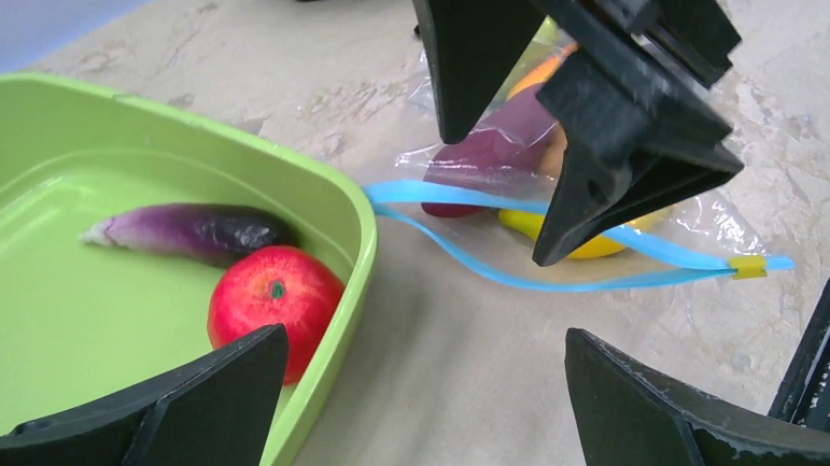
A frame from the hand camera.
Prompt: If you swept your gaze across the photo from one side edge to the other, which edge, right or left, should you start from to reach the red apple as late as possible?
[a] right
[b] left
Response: [a]

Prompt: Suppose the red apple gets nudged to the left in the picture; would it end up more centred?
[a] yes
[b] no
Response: [b]

